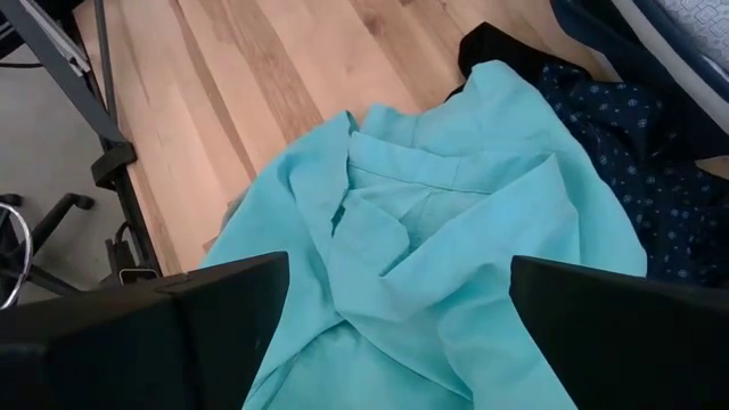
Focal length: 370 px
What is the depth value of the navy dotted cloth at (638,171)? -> around 230 mm
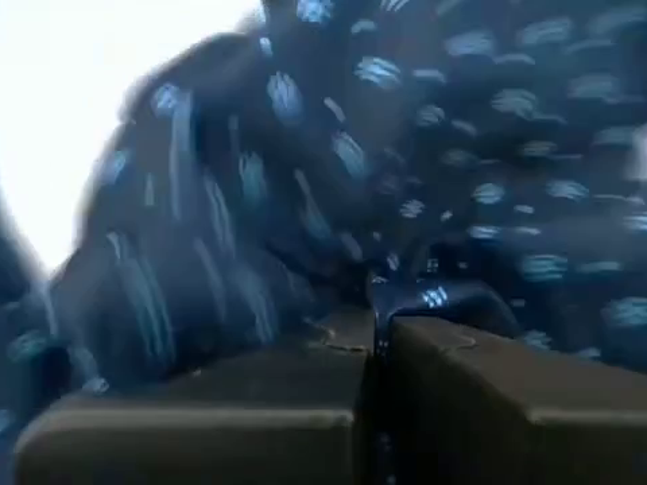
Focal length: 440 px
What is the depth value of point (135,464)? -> around 38 mm
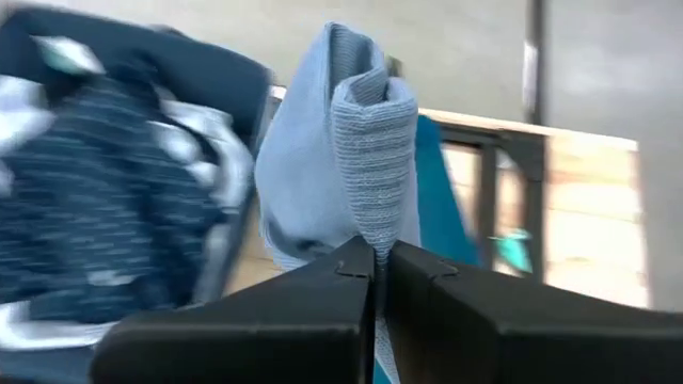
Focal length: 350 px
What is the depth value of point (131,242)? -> around 265 mm
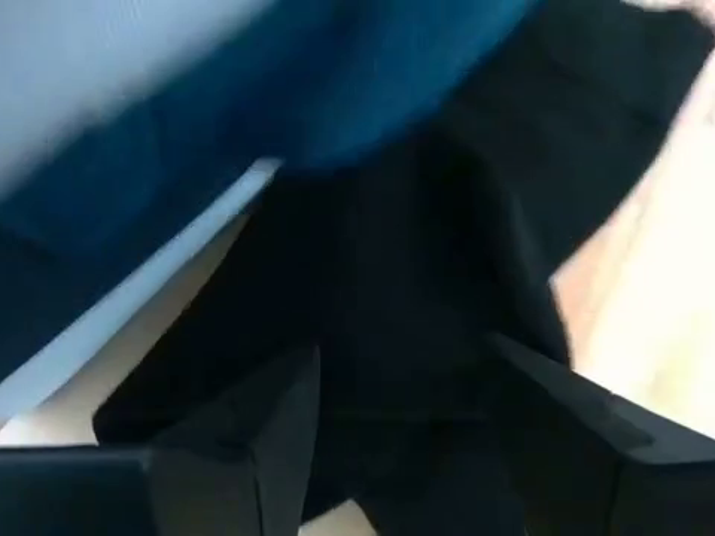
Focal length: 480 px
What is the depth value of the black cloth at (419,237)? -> around 156 mm
